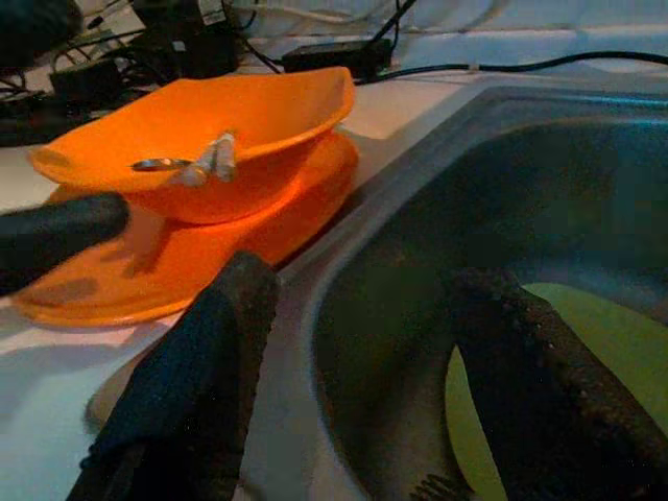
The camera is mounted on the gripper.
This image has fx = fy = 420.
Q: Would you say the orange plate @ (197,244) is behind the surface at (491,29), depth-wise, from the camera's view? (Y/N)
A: N.
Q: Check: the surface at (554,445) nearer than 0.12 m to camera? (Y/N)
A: Y.
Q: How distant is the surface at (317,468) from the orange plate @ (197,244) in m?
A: 0.155 m.
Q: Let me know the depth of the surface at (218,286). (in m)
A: 0.080 m.
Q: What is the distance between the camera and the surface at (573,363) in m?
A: 0.064 m.
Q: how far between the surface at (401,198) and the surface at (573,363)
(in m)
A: 0.217 m.
